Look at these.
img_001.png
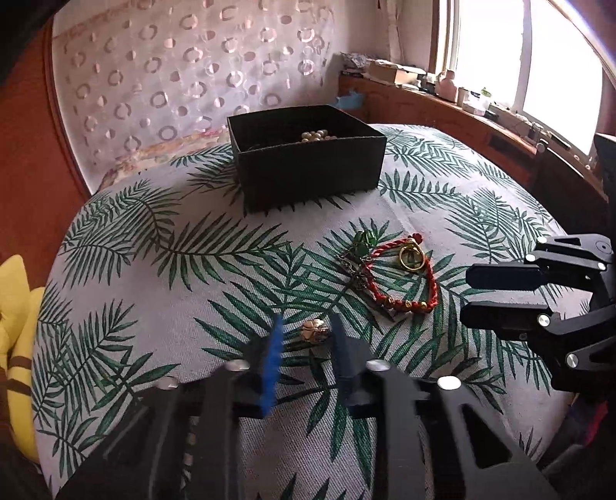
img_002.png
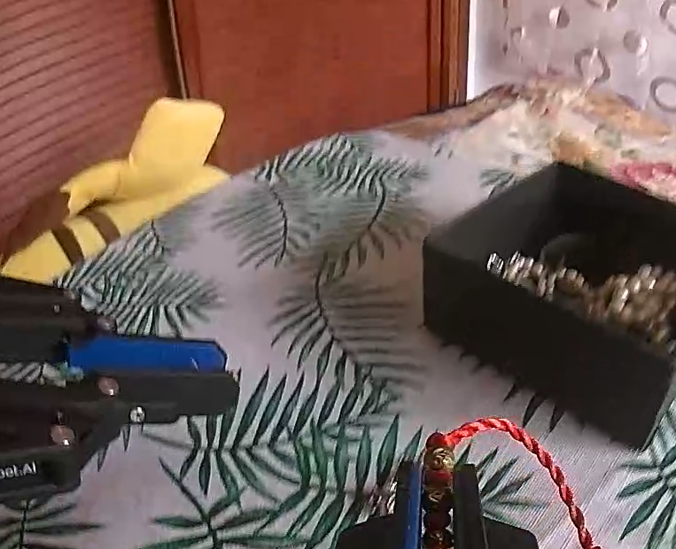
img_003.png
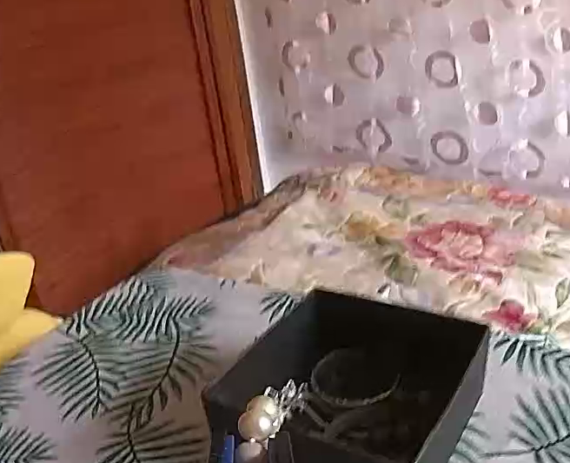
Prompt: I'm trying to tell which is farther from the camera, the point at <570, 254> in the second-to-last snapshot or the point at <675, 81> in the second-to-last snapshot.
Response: The point at <675, 81> in the second-to-last snapshot

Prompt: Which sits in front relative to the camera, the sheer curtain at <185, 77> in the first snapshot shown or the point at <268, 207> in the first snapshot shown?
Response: The point at <268, 207> in the first snapshot shown

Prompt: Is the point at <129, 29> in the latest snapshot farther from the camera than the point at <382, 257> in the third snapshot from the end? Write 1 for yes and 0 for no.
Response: 1

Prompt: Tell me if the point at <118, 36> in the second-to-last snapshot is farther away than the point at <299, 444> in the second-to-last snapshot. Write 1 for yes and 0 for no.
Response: 1

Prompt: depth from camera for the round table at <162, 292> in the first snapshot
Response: 5.6 inches

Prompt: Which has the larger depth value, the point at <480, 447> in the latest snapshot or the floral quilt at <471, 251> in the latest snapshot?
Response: The floral quilt at <471, 251> in the latest snapshot

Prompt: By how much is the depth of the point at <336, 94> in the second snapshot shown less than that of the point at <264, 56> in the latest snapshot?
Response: 46.4 inches

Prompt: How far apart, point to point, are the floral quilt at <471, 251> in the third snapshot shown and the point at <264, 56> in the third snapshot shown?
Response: 61.5 inches

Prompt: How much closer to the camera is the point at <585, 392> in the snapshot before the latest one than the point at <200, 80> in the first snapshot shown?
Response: 43.5 inches

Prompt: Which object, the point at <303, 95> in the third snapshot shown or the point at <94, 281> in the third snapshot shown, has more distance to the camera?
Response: The point at <303, 95> in the third snapshot shown

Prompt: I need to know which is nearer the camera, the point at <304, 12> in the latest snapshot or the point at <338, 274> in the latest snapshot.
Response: The point at <338, 274> in the latest snapshot

